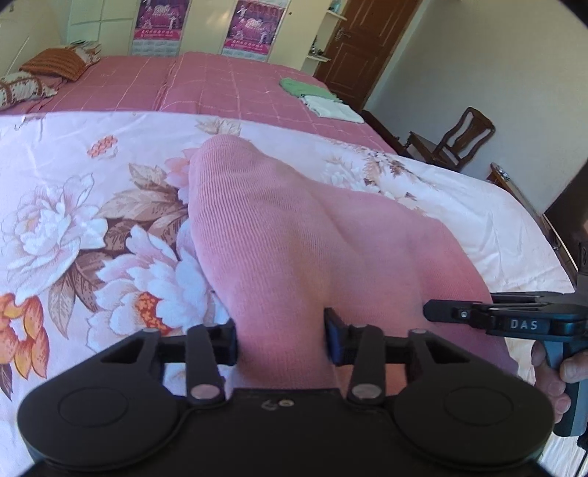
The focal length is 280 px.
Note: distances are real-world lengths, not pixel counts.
Q1. The spot at pixel (320, 154) from the spot at pixel (349, 270), distance?
A1. Approximately 206 millimeters

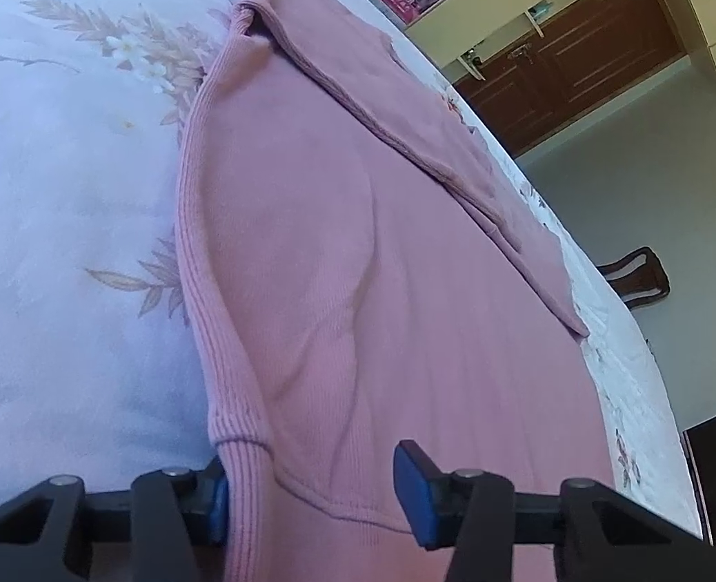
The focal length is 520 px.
Q2. The spot at pixel (648, 123) from the spot at pixel (561, 36), distance?
A2. Approximately 867 millimeters

